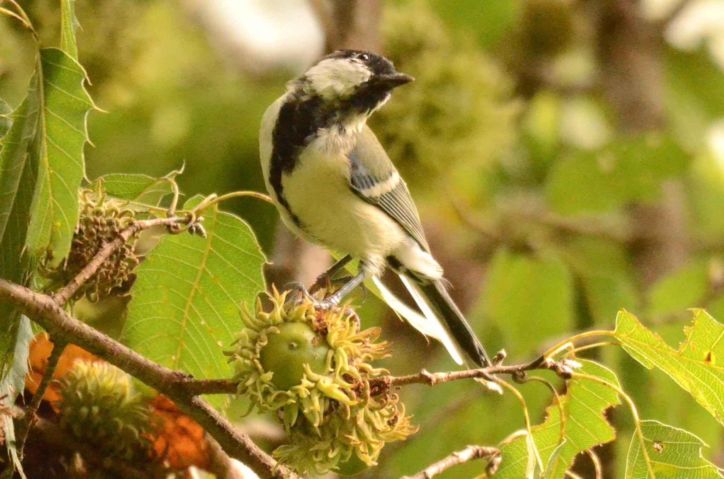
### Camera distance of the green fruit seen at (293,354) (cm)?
39.3 cm.

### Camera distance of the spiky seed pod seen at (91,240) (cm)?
40.4 cm.

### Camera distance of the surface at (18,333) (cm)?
39.9 cm.

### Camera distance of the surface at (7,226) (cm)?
39.9 cm.

